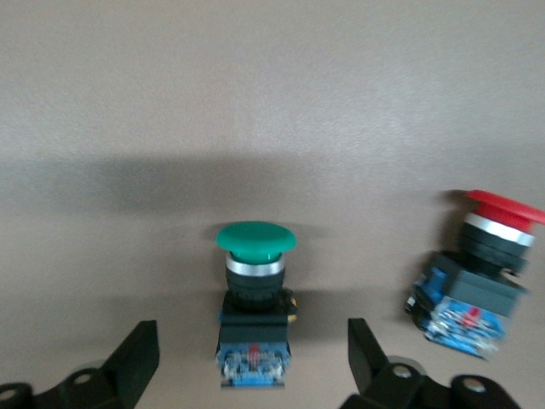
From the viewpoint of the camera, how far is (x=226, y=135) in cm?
16.9

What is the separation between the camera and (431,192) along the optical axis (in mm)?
174

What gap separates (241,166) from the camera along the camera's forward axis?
17.1cm

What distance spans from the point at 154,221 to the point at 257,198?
56 mm

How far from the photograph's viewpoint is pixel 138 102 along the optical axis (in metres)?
0.166

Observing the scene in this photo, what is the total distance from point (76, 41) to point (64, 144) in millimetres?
51

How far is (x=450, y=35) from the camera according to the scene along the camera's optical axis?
6.40 inches

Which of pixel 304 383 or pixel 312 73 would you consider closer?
pixel 312 73

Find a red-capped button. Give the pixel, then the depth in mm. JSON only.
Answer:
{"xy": [476, 278], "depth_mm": 153}

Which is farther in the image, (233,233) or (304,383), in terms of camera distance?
(304,383)

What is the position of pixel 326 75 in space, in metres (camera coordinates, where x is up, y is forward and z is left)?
(0.065, 0.165, -0.026)

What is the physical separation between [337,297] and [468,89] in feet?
0.423

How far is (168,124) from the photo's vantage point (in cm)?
16.7

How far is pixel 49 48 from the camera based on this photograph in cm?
16.1

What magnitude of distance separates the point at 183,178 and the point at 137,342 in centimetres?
8.1

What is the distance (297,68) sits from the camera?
0.164 m

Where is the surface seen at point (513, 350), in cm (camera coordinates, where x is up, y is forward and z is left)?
(-8.4, 18.9, -13.8)
